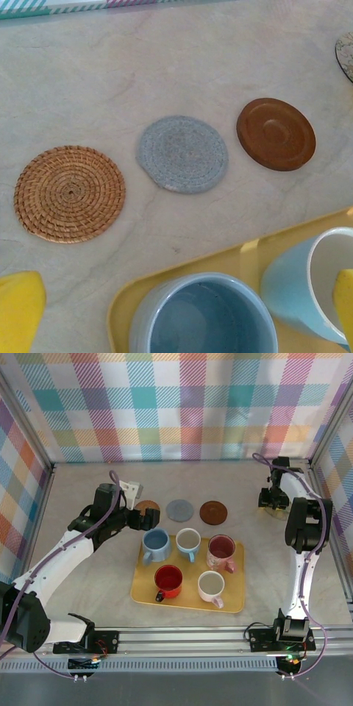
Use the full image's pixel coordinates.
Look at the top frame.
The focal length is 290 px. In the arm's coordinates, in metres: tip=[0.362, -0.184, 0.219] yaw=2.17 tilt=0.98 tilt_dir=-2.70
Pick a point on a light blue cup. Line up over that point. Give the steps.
Light blue cup: at (326, 282)
Spot straight below the gripper: (150, 311)
Error right in the picture: about 0.174 m
Error up in the picture: about 0.030 m
Picture right, in the arm's axes = (cos(yaw), sin(yaw)) = (cos(2.17), sin(2.17)) = (-0.564, 0.826)
Picture up, in the arm's axes = (-sin(yaw), cos(yaw)) = (-0.826, -0.564)
Move = error right * picture right + error up * picture up = 0.174 * (-0.564, 0.826) + 0.030 * (-0.826, -0.564) = (-0.123, 0.127) m
Goal = tip + move = (0.362, -0.184) + (-0.123, 0.127) = (0.239, -0.057) m
Distance to move = sqrt((-0.123)^2 + 0.127^2) = 0.177 m
Lined up before the move (within 0.02 m)? 0.177 >= 0.02, so no
